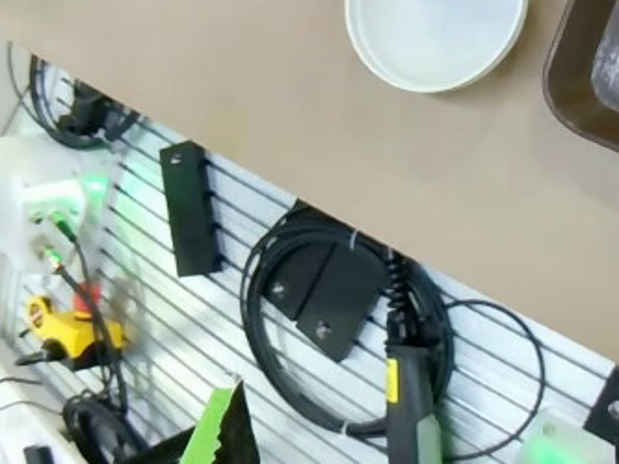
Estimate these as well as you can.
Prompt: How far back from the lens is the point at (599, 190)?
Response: Its depth is about 14.2 in.

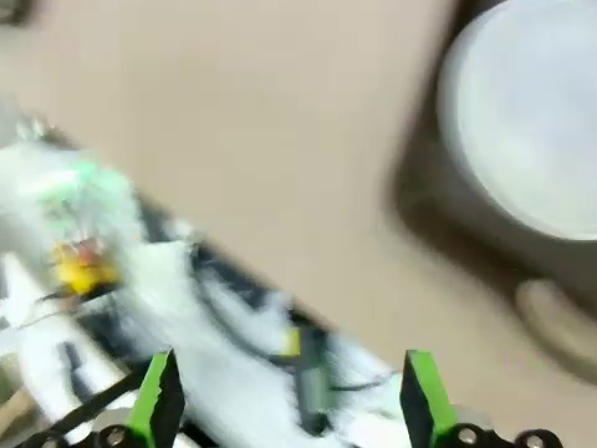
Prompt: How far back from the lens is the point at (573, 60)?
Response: Its depth is about 7.9 in.

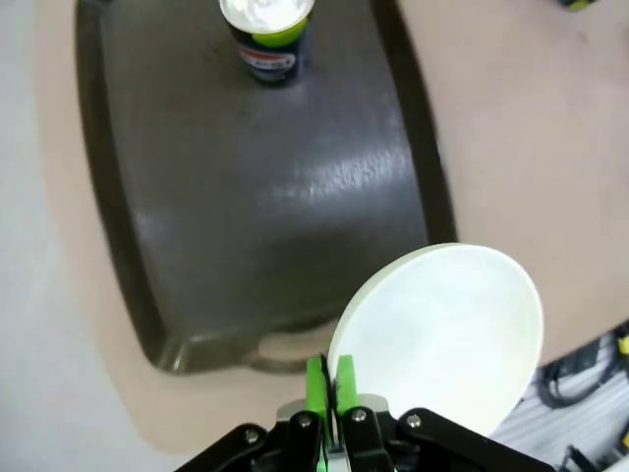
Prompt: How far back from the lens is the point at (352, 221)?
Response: Its depth is about 11.3 in.

